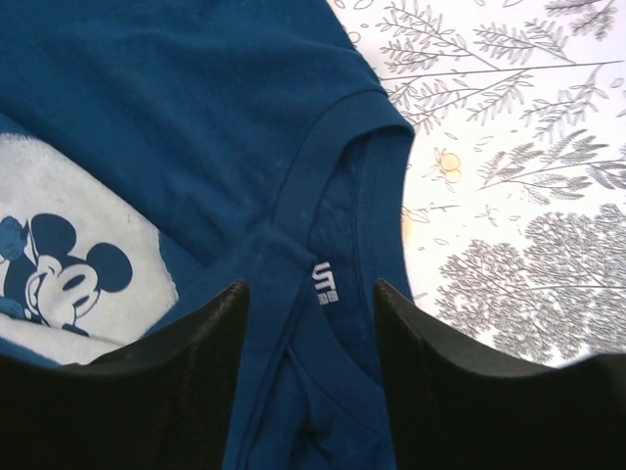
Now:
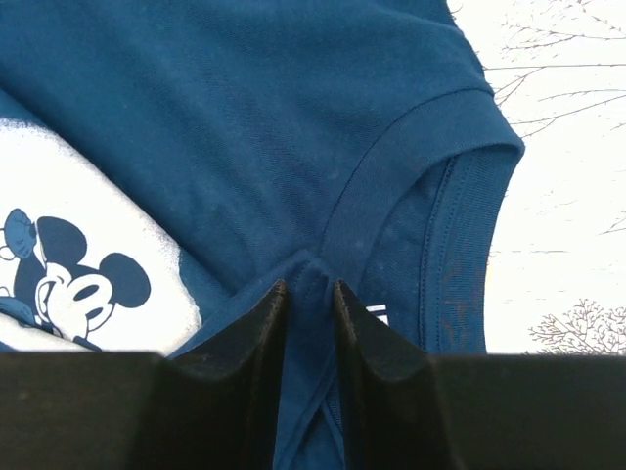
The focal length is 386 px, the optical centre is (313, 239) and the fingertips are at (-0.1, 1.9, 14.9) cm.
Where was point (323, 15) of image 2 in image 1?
[260, 46]
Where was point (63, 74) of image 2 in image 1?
[52, 102]
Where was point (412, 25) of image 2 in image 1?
[323, 50]
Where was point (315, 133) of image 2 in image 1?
[261, 132]
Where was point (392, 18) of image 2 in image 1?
[309, 45]
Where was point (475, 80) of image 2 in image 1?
[372, 84]
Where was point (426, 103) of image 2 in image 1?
[339, 102]
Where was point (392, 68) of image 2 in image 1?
[313, 79]
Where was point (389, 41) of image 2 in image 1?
[308, 61]
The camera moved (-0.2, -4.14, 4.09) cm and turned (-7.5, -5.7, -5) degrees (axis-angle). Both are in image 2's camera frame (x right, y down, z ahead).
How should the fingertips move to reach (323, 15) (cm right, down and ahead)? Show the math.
In image 1: (260, 46)
Lens distortion: small
Without the rotation = (260, 46) rotated by (7.5, 5.7, 5) degrees = (317, -23)
Parallax in y = -23 - 15 = -38 px
Pixels from centre = -23 - 239 = -262 px
Depth = (focal length · move down - pixels from centre · move ahead) / parallax = (386 · (-4.14) - (-262) · 4.09) / (-38) = (-1598.04 - (-1071.58)) / (-38) = -526.46 / (-38) = 13.9 cm
Right of the camera = (x - centre x) · depth / focal length = (323 - 313) · 13.9 / 386 = 0.4 cm
Down from the camera = (y - centre y) · depth / focal length = (15 - 239) · 13.9 / 386 = -8.1 cm
From the fingertips = (right, down, depth) - fingertips = (0.4, -8.1, 13.9) - (-0.1, 1.9, 14.9) = (0.5, -10.0, -1.0) cm
Between the fingers? no
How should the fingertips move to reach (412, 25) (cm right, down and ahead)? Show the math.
In image 1: (323, 50)
Lens distortion: small
Without the rotation = (323, 50) rotated by (7.5, 5.7, 5) degrees = (384, -16)
Parallax in y = -16 - 25 = -41 px
Pixels from centre = -16 - 239 = -255 px
Depth = (focal length · move down - pixels from centre · move ahead) / parallax = (386 · (-4.14) - (-255) · 4.09) / (-41) = (-1598.04 - (-1042.95)) / (-41) = -555.09 / (-41) = 13.5 cm
Right of the camera = (x - centre x) · depth / focal length = (412 - 313) · 13.5 / 386 = 3.5 cm
Down from the camera = (y - centre y) · depth / focal length = (25 - 239) · 13.5 / 386 = -7.5 cm
From the fingertips = (right, down, depth) - fingertips = (3.5, -7.5, 13.5) - (-0.1, 1.9, 14.9) = (3.6, -9.4, -1.4) cm
Between the fingers? no
